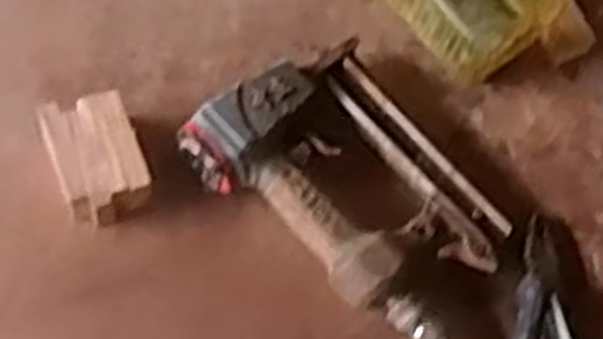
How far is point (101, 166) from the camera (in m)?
0.738
